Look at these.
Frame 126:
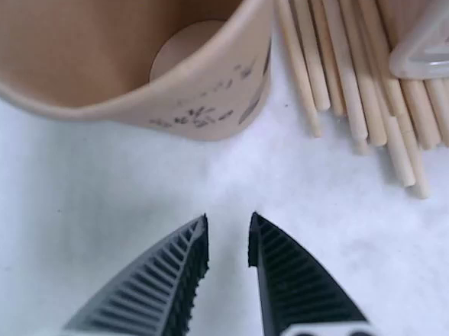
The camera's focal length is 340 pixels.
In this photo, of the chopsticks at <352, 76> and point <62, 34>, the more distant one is the chopsticks at <352, 76>.
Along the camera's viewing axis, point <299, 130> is six inches out.
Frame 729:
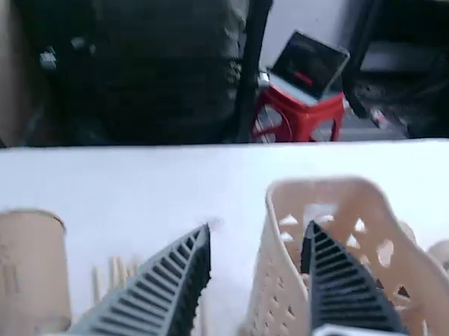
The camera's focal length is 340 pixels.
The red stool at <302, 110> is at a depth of forty-eight inches.
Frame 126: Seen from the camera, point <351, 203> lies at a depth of five inches.
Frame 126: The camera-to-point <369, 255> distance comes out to five inches.
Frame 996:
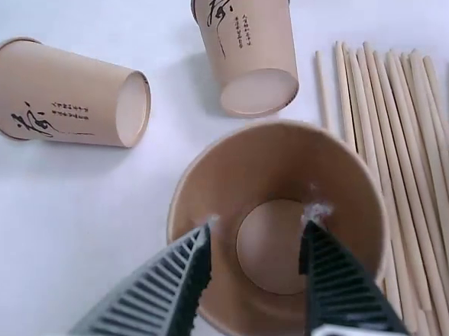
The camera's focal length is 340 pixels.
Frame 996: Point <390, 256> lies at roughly seven inches from the camera.
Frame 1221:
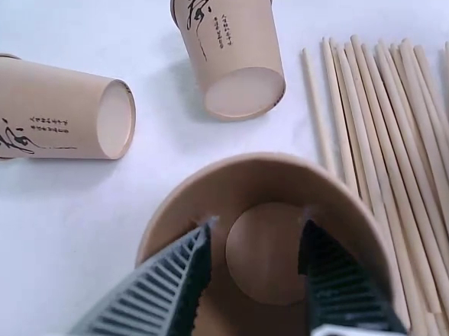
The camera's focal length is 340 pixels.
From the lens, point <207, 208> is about six inches away.
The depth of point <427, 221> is seven inches.
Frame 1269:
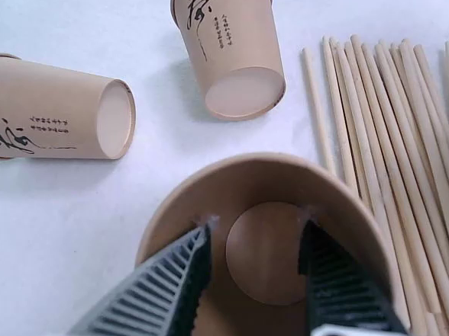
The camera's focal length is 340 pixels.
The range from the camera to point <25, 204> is ten inches.
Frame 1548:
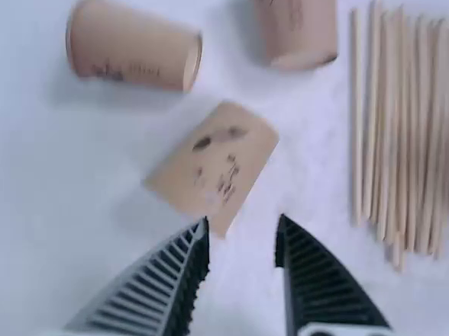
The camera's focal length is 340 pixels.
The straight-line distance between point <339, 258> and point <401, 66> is six inches.
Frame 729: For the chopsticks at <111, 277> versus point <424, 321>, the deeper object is the chopsticks at <111, 277>.
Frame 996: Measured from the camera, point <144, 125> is ten inches away.
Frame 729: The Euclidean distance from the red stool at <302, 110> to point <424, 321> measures forty-three inches.
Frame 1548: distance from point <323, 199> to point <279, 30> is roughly five inches
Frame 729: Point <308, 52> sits fifty inches from the camera.
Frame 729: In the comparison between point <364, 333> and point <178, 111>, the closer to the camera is point <364, 333>.
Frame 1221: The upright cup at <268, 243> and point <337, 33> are seven inches apart.
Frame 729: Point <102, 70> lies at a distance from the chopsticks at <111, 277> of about twenty-one inches.
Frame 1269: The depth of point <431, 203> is seven inches.
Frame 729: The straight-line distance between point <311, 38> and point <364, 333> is fifty-two inches.
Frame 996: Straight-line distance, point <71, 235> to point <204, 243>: six inches.
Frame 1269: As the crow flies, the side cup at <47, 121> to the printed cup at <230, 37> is five inches.
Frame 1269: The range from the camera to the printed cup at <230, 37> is eight inches.
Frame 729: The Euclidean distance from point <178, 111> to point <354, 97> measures sixty-seven inches.
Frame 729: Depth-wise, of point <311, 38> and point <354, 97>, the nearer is point <311, 38>.
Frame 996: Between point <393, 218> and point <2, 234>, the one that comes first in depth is point <393, 218>.
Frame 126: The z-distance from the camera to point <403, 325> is five inches.
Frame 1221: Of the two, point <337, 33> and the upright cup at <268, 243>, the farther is point <337, 33>.
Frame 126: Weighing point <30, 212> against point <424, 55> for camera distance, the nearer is point <424, 55>.
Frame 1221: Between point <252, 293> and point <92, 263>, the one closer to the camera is point <252, 293>.
